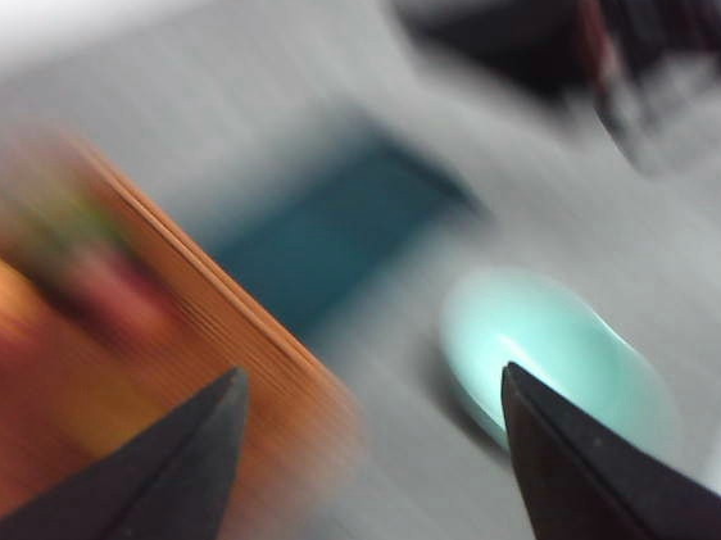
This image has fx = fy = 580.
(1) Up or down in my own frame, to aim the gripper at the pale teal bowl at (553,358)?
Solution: Down.
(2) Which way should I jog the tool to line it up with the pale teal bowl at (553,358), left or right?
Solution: Right.
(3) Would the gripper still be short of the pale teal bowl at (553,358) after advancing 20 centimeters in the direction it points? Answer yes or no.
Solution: Yes.
